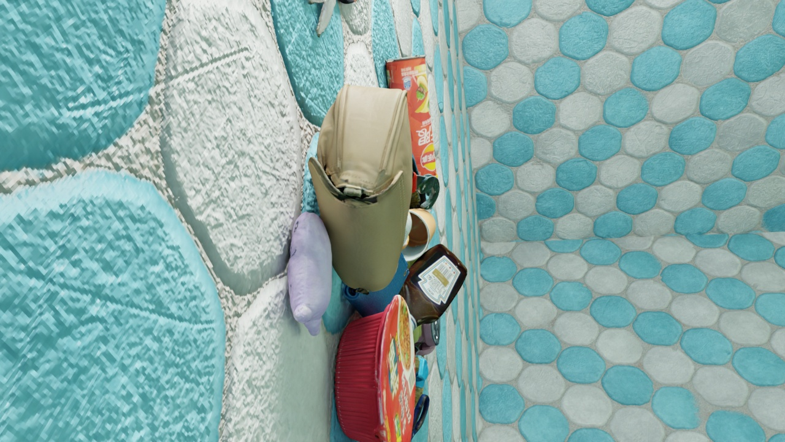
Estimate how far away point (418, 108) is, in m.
0.94
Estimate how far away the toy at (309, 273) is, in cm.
50.1
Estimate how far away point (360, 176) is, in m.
0.51
